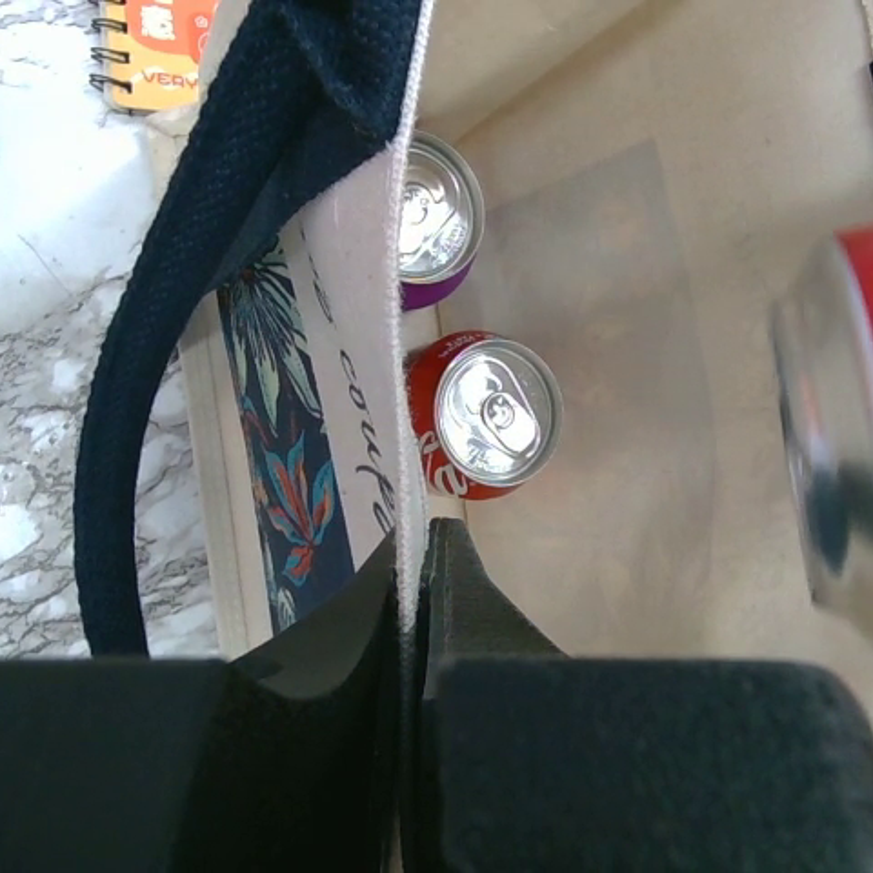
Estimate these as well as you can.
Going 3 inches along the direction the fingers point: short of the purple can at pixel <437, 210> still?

Yes

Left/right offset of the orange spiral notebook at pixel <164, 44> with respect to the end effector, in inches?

left 4.8

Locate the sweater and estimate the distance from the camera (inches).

Not found

